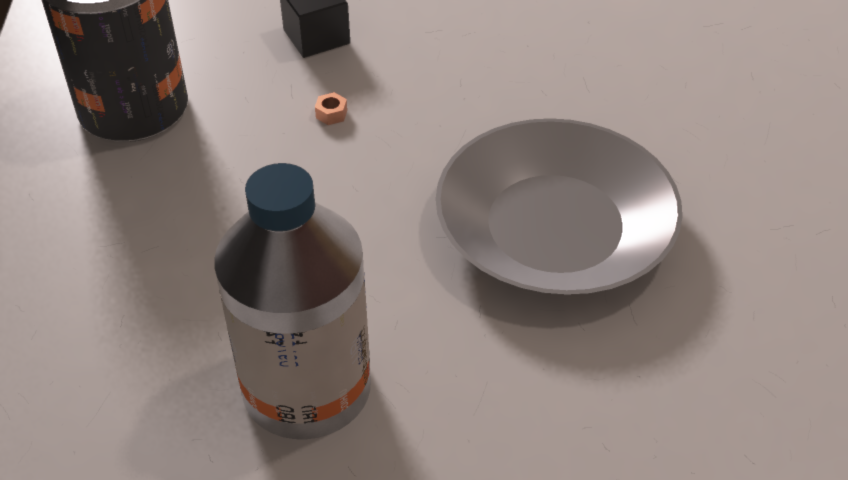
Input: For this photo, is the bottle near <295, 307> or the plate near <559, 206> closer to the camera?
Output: the bottle
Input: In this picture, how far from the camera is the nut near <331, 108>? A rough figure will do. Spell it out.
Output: seventy-six centimetres
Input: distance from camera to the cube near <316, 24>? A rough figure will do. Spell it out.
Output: seventy-eight centimetres
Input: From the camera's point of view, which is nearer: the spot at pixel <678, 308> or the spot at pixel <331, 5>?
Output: the spot at pixel <678, 308>
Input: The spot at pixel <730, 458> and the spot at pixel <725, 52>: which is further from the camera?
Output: the spot at pixel <725, 52>
